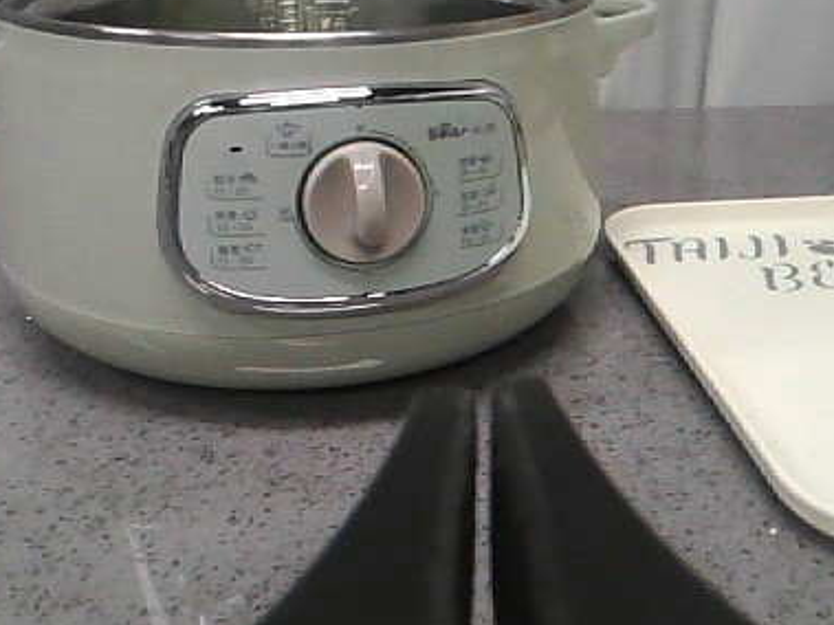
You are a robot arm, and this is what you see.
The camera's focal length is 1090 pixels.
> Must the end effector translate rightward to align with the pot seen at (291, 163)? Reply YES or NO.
NO
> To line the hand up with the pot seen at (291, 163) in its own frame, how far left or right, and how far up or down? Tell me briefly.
Shift 5.3 centimetres to the left and 4.7 centimetres down.
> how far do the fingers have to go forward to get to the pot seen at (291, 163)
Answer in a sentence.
The approach depth from the fingertips to the pot seen at (291, 163) is about 21.4 centimetres.
